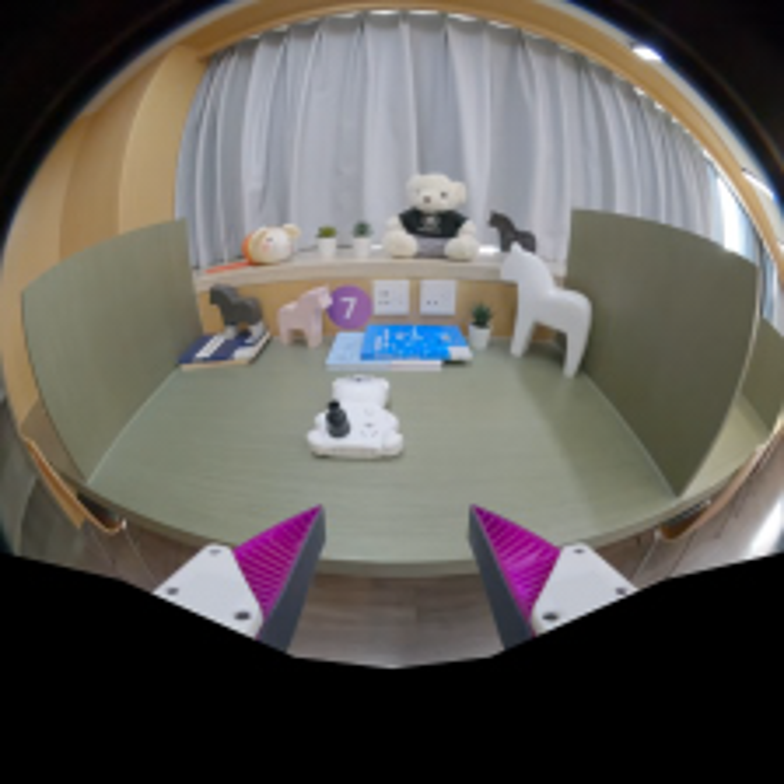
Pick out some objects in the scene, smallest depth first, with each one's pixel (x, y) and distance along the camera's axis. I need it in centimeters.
1. small black figurine: [337, 421], 40.0 cm
2. white bear-shaped object: [372, 432], 42.3 cm
3. white horse figurine: [540, 302], 60.3 cm
4. blue book: [344, 355], 66.3 cm
5. dark blue book: [232, 351], 66.6 cm
6. black horse figurine: [236, 309], 67.8 cm
7. pink horse figurine: [302, 313], 68.5 cm
8. blue book: [379, 341], 69.3 cm
9. black horse figurine: [505, 225], 69.5 cm
10. small potted plant: [481, 313], 70.0 cm
11. white teddy bear: [432, 225], 70.4 cm
12. orange and white plush toy: [267, 246], 70.5 cm
13. white wall socket: [435, 295], 72.6 cm
14. white wall socket: [390, 295], 72.8 cm
15. small potted plant: [362, 232], 73.5 cm
16. purple round sign: [351, 306], 74.8 cm
17. small potted plant: [327, 236], 77.1 cm

